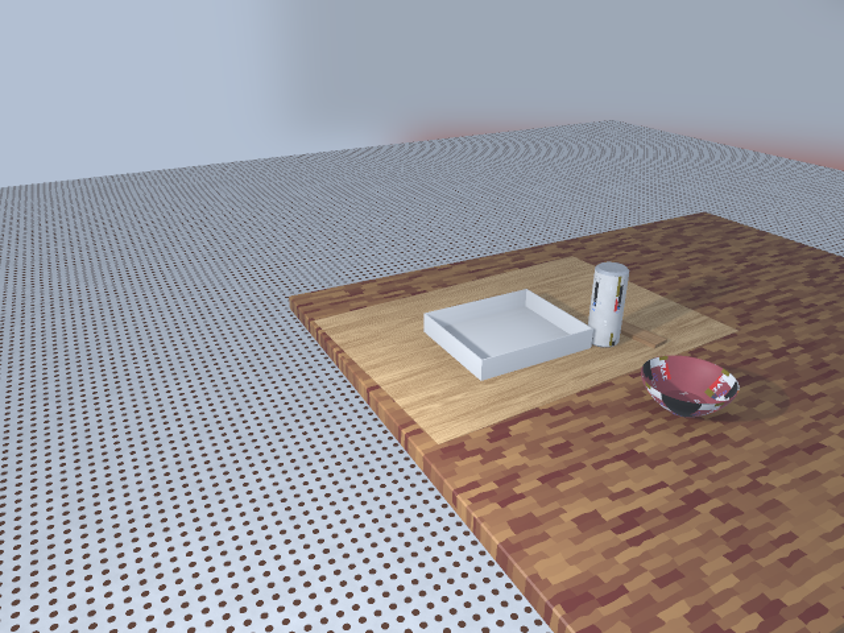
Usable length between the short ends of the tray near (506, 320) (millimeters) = 212
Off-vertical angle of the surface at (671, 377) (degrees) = 43
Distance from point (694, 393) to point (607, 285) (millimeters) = 208
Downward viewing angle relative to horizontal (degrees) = 26
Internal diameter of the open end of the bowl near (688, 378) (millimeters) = 125
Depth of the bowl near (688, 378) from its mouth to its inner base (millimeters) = 41
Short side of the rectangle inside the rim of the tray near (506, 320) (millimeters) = 178
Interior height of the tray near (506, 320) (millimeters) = 34
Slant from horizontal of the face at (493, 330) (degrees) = 0
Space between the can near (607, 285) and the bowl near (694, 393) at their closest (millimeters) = 116
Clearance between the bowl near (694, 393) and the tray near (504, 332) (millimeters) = 131
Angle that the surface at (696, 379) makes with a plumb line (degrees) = 41
